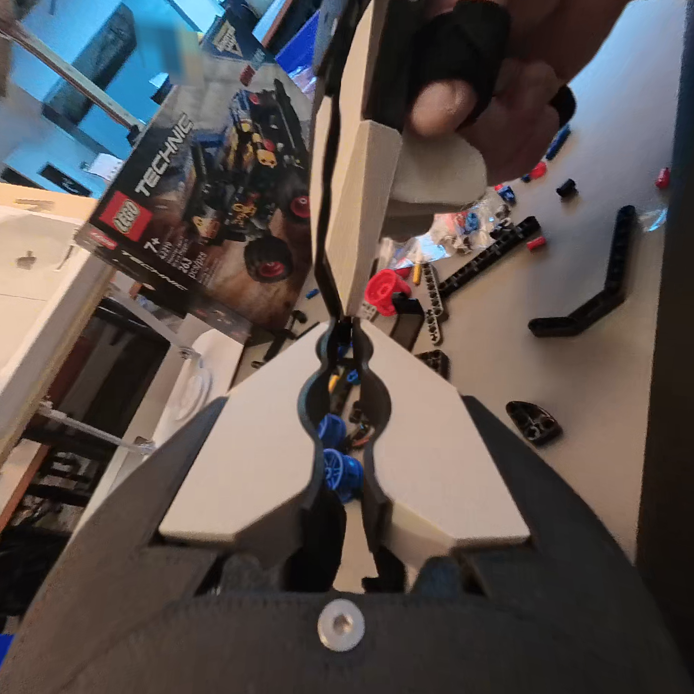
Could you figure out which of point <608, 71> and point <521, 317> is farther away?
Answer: point <608, 71>
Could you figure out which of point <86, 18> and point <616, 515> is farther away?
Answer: point <86, 18>
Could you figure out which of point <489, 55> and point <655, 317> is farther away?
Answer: point <655, 317>
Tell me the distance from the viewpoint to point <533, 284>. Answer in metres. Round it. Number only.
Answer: 0.22
